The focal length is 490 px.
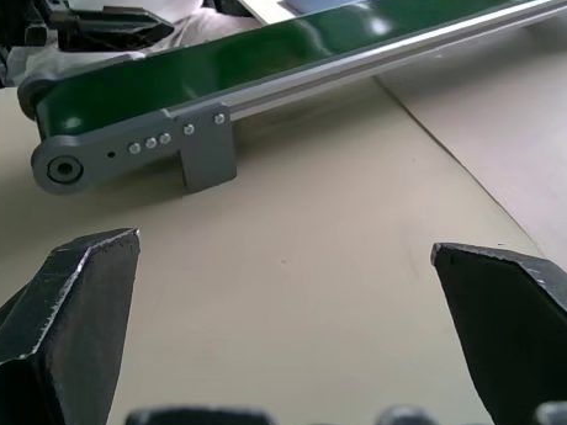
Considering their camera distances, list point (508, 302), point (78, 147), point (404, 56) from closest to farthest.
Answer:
point (508, 302) → point (78, 147) → point (404, 56)

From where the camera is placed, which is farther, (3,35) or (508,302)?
(3,35)

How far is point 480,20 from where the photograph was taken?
0.363 metres

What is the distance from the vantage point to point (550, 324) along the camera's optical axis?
2.71 inches

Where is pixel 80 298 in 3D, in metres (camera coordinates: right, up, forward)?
(-0.029, -0.012, 0.067)

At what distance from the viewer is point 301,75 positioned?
32.2cm

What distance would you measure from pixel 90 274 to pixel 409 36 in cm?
33.1

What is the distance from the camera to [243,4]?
81.2cm

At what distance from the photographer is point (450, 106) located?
417 millimetres

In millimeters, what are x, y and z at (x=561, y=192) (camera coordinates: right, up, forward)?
(184, 13, 333)

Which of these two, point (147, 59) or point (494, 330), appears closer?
point (494, 330)

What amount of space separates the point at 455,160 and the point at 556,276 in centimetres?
31.0

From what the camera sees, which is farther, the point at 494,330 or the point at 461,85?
the point at 461,85

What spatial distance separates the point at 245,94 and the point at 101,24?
116mm

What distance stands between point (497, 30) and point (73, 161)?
316 millimetres

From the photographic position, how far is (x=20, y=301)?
0.063m

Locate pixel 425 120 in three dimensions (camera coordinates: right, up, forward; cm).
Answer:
(11.5, 7.5, 40.5)

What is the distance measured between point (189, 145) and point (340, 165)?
0.117 meters

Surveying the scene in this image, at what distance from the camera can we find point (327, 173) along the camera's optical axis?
14.16 inches

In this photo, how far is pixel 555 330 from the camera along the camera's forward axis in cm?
6.8

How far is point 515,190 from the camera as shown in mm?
336

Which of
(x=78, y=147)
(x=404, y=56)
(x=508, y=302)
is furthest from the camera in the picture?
(x=404, y=56)

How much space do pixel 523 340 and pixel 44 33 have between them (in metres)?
0.327
